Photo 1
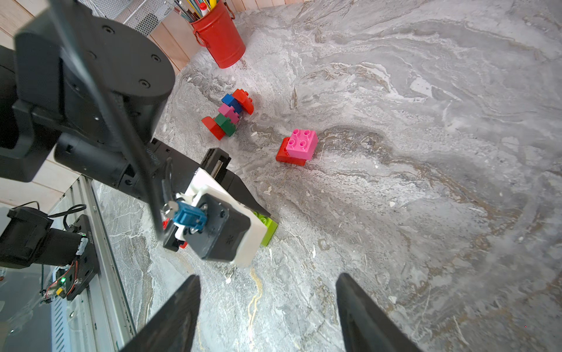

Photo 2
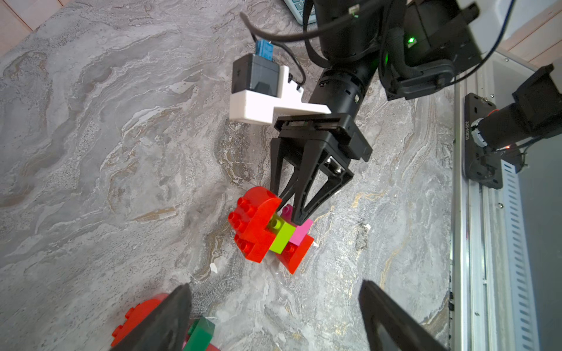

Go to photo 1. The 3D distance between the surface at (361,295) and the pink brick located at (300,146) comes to 19.5cm.
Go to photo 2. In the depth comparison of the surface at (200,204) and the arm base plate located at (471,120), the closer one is the surface at (200,204).
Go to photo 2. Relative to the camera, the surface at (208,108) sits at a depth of 30.1cm.
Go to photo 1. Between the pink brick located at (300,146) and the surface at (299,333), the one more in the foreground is the surface at (299,333).
